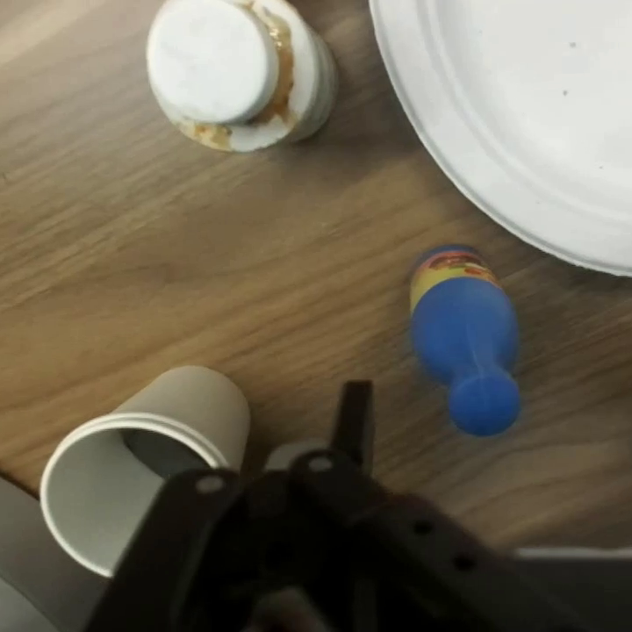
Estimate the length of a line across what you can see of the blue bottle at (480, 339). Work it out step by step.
Actual size ≈ 3.1 cm
Endpoints: (412, 342), (518, 338)
Size in pixels = √((518 − 412)² + (342 − 338)²) = 106 px
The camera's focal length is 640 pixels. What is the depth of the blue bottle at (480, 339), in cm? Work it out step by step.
Depth = focal length × actual size ÷ size in pixels = 640 × 3.1 ÷ 106 = 18.7 cm
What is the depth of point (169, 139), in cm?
23.6
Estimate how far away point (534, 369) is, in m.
0.27
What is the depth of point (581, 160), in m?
0.24
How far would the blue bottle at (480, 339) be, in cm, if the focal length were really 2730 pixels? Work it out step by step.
Depth = focal length × actual size ÷ size in pixels = 2730 × 3.1 ÷ 106 = 79.8 cm
